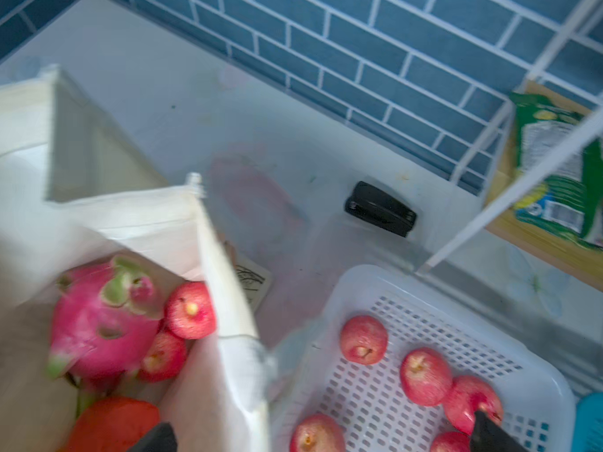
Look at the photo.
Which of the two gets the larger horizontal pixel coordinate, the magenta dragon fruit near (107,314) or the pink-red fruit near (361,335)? the pink-red fruit
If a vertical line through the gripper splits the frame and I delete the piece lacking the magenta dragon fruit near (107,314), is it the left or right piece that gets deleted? right
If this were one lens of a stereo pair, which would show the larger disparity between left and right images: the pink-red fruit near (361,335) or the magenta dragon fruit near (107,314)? the magenta dragon fruit
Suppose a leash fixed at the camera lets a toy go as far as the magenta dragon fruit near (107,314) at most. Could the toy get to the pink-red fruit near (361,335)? no
